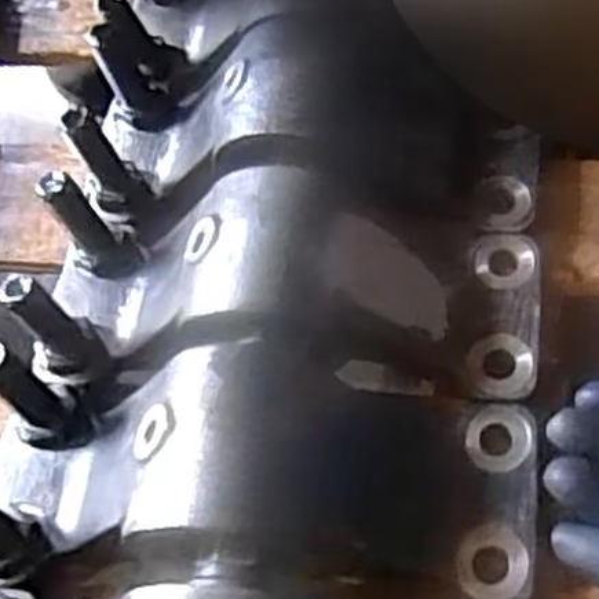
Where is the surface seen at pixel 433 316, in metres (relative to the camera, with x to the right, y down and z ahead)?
(0.059, 0.007, 0.433)

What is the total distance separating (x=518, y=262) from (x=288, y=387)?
5.26 inches

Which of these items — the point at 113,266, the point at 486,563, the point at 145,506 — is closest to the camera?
the point at 145,506

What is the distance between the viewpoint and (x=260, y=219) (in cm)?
40.2

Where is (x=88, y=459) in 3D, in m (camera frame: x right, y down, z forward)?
(-0.083, 0.063, 0.433)

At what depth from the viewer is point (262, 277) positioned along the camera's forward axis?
0.394 m

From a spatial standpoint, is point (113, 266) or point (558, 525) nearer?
point (558, 525)

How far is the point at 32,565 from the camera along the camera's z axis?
426 mm

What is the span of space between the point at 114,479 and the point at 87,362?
0.082 metres

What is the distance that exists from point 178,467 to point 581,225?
0.225 m

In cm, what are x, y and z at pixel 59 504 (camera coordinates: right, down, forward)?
(-9.3, 8.0, 43.0)

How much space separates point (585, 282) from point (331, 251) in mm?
134

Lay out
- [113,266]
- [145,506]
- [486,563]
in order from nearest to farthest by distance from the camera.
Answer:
[145,506]
[486,563]
[113,266]

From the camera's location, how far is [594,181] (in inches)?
18.86

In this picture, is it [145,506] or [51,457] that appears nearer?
[145,506]

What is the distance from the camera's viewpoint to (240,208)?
1.332 feet

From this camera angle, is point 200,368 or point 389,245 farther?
point 389,245

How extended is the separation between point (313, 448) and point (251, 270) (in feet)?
0.237

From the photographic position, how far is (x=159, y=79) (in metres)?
0.519

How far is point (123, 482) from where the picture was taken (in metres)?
0.386

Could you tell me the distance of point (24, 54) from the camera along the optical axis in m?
0.585

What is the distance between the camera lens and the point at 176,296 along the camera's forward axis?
42.2 centimetres
